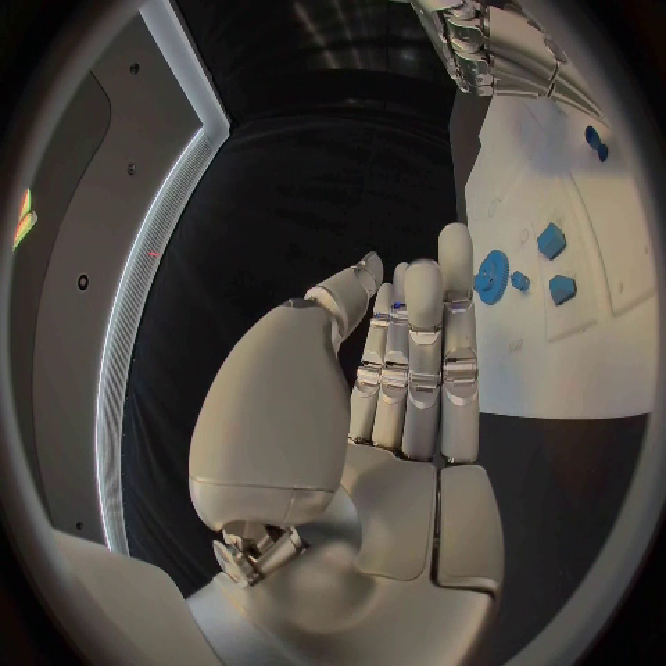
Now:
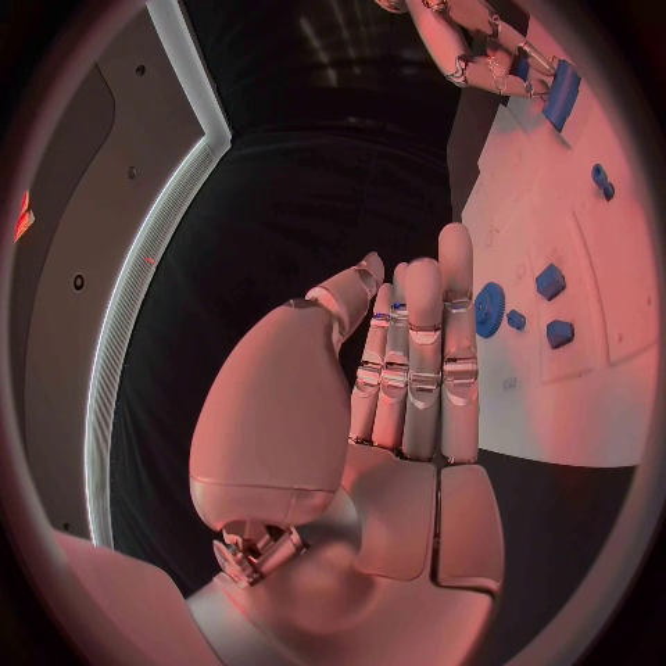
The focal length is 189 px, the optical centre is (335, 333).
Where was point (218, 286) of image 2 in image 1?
[223, 273]
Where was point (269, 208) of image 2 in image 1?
[271, 193]
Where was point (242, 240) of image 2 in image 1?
[245, 226]
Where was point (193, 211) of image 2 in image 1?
[194, 202]
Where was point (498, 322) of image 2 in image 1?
[503, 287]
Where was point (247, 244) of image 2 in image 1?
[250, 230]
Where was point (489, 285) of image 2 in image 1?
[492, 253]
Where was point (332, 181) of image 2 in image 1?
[333, 162]
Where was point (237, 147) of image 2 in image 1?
[236, 135]
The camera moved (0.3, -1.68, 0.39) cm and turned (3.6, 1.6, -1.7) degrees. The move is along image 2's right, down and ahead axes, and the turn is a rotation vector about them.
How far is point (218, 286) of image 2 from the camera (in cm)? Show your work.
Match in image 1: (223, 273)
Lens distortion: too large to triangulate
Estimated depth: about 77.9 cm
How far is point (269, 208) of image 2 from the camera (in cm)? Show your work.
Match in image 1: (271, 193)
Lens distortion: too large to triangulate
Estimated depth: about 82.7 cm
